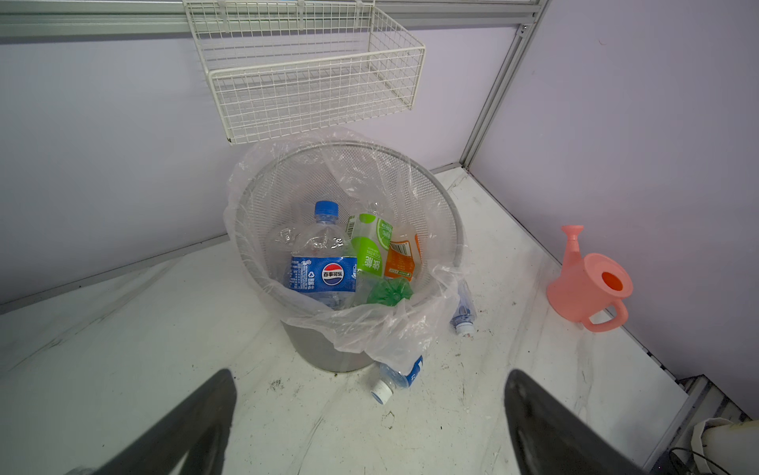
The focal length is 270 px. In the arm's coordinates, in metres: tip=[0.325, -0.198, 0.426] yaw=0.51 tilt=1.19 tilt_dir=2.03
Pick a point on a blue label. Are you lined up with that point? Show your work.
Blue label: pixel (317, 274)
Where the gripper would land, going straight down: (335, 463)
Gap right in the picture ≈ -0.042 m
Gap up in the picture ≈ 0.161 m
Picture right, in the arm's axes = (cos(yaw), sin(yaw)) = (cos(0.51), sin(0.51)) = (0.873, 0.488)
Picture up, in the arm's axes = (-sin(yaw), cos(yaw)) = (-0.488, 0.873)
Move = gap right × picture right + gap up × picture up = -0.042 × (0.873, 0.488) + 0.161 × (-0.488, 0.873) = (-0.115, 0.120) m
New position = tip + move = (0.325, -0.198) + (-0.115, 0.120) = (0.210, -0.078) m
Length of the move = √((-0.115)² + 0.120²) = 0.166 m
Lined up (within 0.02 m)? 0.166 ≥ 0.02, so no
